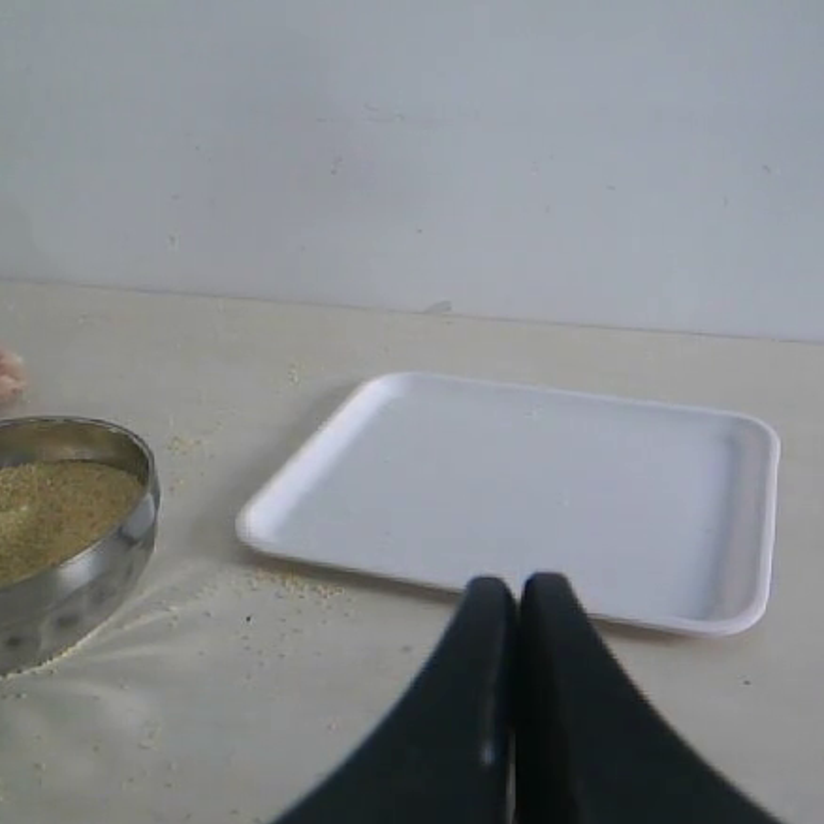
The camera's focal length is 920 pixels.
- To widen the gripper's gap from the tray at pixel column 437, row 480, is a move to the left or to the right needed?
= right
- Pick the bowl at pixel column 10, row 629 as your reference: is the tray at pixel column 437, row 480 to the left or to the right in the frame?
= right
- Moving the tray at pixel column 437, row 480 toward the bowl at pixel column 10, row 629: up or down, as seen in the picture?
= down
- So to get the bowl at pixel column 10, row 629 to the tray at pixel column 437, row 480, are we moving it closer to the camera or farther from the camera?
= farther
